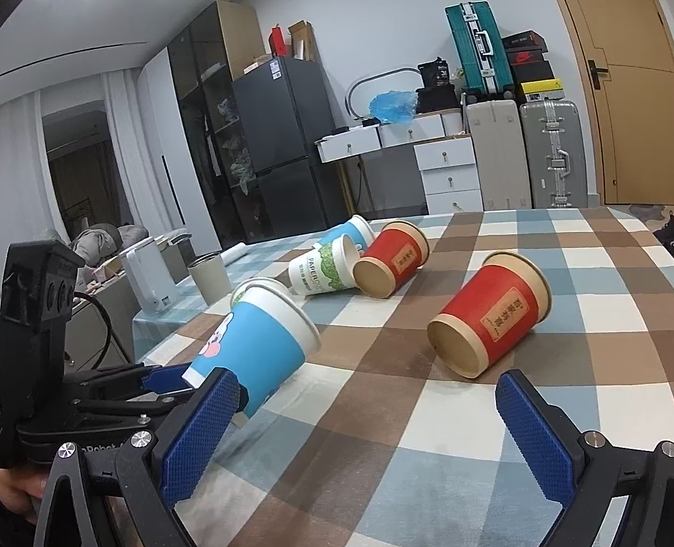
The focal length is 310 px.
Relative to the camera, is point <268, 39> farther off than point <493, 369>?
Yes
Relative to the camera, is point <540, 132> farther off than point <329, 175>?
No
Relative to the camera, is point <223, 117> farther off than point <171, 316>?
Yes
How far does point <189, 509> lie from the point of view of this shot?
0.16 m
